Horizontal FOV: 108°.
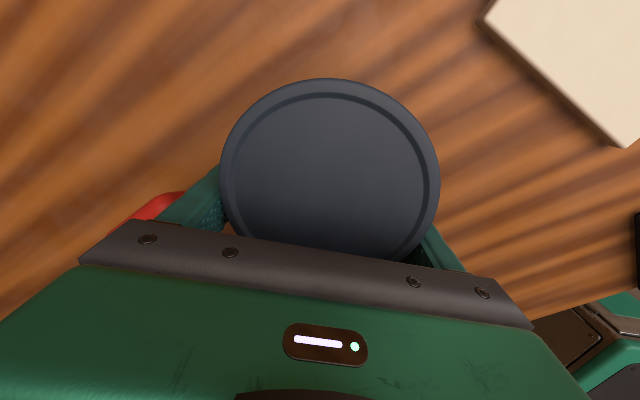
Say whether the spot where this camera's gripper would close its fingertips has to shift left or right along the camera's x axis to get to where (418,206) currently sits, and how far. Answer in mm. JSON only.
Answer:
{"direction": "right", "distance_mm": 47}

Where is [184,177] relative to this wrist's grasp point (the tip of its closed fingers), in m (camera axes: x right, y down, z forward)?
(-0.139, 0.003, 0.034)

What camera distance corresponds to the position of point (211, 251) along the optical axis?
0.07 m

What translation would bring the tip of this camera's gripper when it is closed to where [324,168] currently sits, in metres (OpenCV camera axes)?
(0.003, 0.011, -0.101)

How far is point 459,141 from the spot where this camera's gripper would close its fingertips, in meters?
0.14

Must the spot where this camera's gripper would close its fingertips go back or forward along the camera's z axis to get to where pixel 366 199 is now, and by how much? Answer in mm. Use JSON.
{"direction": "back", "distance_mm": 96}

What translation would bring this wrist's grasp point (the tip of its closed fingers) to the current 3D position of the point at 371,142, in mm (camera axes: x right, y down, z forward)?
(23, 1, -108)

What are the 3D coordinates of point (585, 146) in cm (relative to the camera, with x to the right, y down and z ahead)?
(24.8, -5.0, 21.9)

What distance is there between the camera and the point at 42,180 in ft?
0.81

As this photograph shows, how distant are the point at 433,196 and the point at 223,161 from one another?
0.316ft

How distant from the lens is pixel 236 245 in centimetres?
7.4

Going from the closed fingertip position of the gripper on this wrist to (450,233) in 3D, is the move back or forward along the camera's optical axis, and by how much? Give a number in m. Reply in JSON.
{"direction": "forward", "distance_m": 0.062}

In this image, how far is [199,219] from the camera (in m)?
0.10

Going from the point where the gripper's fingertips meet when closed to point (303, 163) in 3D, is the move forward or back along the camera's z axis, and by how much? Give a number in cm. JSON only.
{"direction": "back", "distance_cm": 10.1}

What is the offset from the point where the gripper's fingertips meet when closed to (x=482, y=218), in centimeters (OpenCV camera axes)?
(18.0, 4.6, 5.2)

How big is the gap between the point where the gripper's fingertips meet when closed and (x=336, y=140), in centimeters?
10.7

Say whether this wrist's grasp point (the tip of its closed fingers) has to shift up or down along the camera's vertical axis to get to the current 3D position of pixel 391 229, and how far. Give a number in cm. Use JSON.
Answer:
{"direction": "down", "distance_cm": 4.0}

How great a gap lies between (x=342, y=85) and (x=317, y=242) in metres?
0.07

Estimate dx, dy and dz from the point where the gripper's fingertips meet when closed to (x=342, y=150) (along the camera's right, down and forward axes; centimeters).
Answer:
(1.1, 0.4, -10.5)

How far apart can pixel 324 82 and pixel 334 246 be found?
0.08 m
